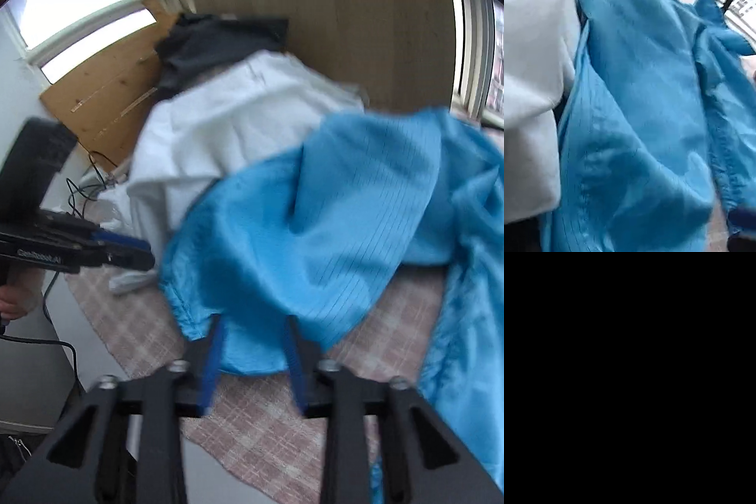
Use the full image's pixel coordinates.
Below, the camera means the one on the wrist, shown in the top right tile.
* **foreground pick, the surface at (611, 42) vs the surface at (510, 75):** The surface at (510, 75).
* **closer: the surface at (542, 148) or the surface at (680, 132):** The surface at (542, 148).
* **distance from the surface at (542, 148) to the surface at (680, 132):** 147 mm.
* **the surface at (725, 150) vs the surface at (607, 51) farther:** The surface at (725, 150).
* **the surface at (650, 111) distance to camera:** 224 mm.
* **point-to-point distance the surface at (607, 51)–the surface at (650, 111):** 59 mm.
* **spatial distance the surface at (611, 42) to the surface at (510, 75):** 146 mm.
